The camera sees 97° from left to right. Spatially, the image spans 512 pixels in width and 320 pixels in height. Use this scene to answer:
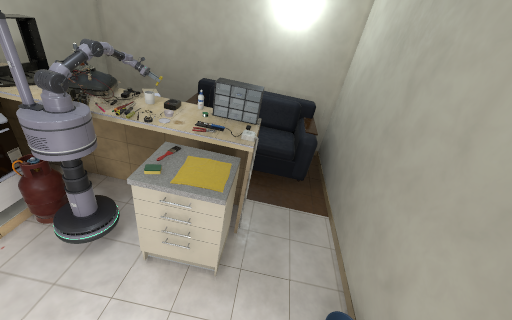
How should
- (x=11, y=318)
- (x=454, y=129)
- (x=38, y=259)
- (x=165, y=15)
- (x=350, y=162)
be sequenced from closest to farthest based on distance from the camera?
(x=454, y=129), (x=11, y=318), (x=38, y=259), (x=350, y=162), (x=165, y=15)

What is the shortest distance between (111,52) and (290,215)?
2.191m

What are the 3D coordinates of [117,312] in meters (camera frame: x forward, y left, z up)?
(1.518, 0.921, -1.014)

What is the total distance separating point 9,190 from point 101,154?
0.754 metres

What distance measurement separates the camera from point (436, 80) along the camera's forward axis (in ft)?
4.510

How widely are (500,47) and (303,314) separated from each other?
1.943m

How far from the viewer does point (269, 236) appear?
7.448 feet

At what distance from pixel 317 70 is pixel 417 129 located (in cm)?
205.5

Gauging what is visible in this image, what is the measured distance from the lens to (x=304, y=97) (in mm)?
3415

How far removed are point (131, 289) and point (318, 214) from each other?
76.39 inches

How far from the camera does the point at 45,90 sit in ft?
4.250

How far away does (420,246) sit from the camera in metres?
1.219

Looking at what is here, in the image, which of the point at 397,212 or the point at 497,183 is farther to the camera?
the point at 397,212

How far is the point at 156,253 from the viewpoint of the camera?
1.741 m

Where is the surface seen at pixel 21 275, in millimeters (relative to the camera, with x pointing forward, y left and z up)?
(1600, 1644, -810)

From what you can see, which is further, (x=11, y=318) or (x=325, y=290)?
(x=325, y=290)

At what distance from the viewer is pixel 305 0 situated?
2812 mm

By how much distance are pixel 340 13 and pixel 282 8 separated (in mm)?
723

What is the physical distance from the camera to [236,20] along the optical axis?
3.012 m

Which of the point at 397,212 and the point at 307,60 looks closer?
the point at 397,212

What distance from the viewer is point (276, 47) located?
3.118 m

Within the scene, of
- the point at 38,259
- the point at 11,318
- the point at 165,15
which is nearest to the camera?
the point at 11,318

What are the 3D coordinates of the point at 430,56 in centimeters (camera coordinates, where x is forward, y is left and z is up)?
(147.9, -113.1, 67.1)
